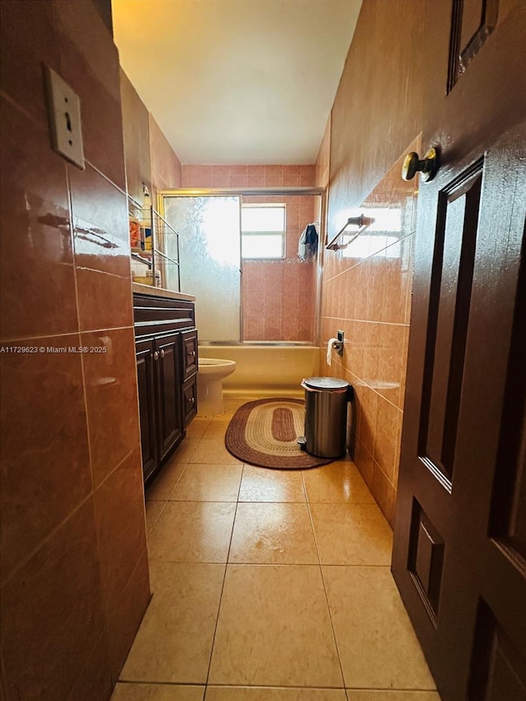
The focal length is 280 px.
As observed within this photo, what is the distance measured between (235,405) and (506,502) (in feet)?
7.74

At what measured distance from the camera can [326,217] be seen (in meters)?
2.73

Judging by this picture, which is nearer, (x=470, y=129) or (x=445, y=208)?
(x=470, y=129)

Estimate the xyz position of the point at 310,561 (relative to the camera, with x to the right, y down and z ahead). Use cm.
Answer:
(18, 78, 104)

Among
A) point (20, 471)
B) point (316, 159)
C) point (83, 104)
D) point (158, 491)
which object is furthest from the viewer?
point (316, 159)

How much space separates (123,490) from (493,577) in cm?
80

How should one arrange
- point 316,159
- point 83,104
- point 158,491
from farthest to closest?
point 316,159 → point 158,491 → point 83,104

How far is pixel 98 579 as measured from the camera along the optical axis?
0.61 meters

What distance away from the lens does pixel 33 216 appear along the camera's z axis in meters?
0.44

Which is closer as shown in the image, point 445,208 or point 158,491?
point 445,208

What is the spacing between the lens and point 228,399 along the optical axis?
2.92 meters

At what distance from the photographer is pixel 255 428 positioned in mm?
2188

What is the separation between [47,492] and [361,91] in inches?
89.0

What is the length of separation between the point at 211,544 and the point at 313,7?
2821 millimetres

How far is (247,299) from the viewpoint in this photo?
3754 millimetres

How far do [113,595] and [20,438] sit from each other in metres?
0.52

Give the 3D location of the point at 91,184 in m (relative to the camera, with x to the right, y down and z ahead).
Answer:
(-0.35, -0.34, 0.58)

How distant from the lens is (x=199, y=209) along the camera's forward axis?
2.97 meters

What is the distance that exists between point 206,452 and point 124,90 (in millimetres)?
2693

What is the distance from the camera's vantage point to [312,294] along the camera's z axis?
12.0ft

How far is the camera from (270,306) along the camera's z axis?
3.75 meters

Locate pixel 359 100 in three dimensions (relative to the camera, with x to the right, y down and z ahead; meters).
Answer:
(0.56, -1.46, 1.64)

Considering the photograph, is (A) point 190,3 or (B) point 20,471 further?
(A) point 190,3
